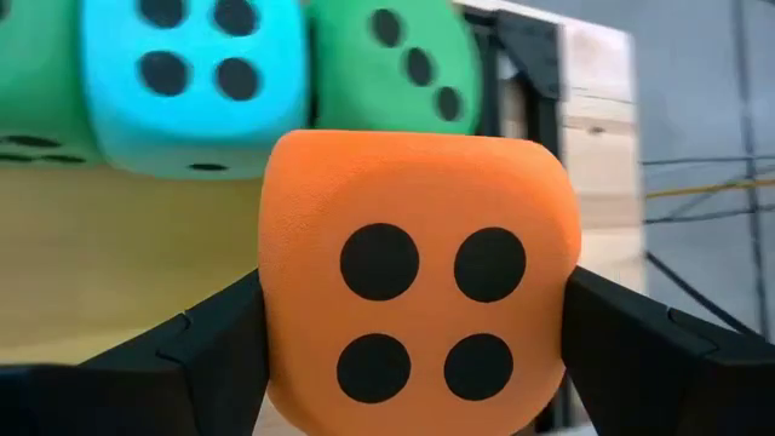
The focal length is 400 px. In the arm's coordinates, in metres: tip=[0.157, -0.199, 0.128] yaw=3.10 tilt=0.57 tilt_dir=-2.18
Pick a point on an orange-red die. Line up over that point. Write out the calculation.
Orange-red die: at (418, 244)
Spot straight below the gripper: (423, 283)
Gap right in the image ~ -0.011 m
Gap up in the image ~ 0.010 m
Image right, in the arm's axes = (cos(yaw), sin(yaw)) = (cos(3.10), sin(3.10)) = (-0.999, 0.042)
Image up, in the arm's axes = (-sin(yaw), cos(yaw)) = (-0.042, -0.999)
Move = gap right * image right + gap up * image up = -0.011 * (-0.999, 0.042) + 0.010 * (-0.042, -0.999) = (0.011, -0.010) m
New position = tip + move = (0.157, -0.199) + (0.011, -0.010) = (0.168, -0.209) m
Length of the move = sqrt(0.011**2 + (-0.010)**2) = 0.015 m
Lined up before moving (within 0.02 m)? 0.015 < 0.02, so yes
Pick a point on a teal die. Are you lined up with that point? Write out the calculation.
Teal die: at (188, 78)
Spot straight below the gripper: (423, 283)
Gap right in the image ~ -0.071 m
Gap up in the image ~ 0.074 m
Image right, in the arm's axes = (cos(yaw), sin(yaw)) = (cos(3.10), sin(3.10)) = (-0.999, 0.042)
Image up, in the arm's axes = (-sin(yaw), cos(yaw)) = (-0.042, -0.999)
Move = gap right * image right + gap up * image up = -0.071 * (-0.999, 0.042) + 0.074 * (-0.042, -0.999) = (0.068, -0.077) m
New position = tip + move = (0.157, -0.199) + (0.068, -0.077) = (0.225, -0.276) m
Length of the move = sqrt(0.068**2 + (-0.077)**2) = 0.103 m
Lined up (within 0.02 m)? 0.103 >= 0.02, so no
